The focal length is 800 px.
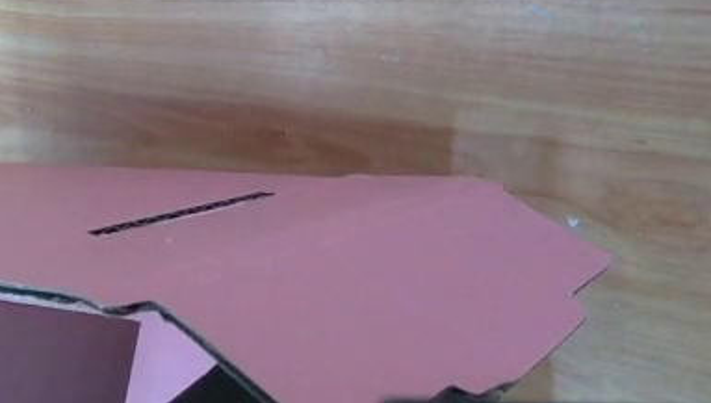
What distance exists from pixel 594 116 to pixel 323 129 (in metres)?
0.060

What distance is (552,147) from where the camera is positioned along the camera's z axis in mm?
153

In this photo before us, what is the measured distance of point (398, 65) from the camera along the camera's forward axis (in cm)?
16.6

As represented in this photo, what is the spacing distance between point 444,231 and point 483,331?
28 millimetres

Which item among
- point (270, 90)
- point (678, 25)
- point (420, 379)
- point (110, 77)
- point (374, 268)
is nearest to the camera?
point (420, 379)

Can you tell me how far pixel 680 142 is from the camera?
0.141 meters

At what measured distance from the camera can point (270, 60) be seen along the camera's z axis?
0.182 meters

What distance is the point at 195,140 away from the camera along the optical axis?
200 millimetres

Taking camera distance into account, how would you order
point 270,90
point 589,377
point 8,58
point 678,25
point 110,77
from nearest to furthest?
point 678,25
point 589,377
point 270,90
point 110,77
point 8,58

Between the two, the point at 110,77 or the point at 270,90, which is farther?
the point at 110,77

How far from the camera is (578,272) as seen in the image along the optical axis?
13.5cm

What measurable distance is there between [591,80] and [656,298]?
0.138 ft

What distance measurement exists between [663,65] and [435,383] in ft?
0.264

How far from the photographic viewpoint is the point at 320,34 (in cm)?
17.3

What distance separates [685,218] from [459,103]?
48 mm

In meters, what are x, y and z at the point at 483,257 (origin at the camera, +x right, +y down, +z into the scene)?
(0.020, 0.009, 0.125)

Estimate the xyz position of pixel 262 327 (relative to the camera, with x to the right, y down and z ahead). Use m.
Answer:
(-0.010, 0.014, 0.087)

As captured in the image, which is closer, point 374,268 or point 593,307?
point 374,268

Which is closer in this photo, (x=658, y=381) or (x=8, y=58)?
(x=658, y=381)

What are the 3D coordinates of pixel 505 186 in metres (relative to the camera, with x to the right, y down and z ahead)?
(0.030, -0.003, 0.160)

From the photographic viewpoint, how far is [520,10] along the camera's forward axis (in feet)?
0.491

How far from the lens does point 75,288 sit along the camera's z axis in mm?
90

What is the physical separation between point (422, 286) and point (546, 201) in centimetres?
5.6
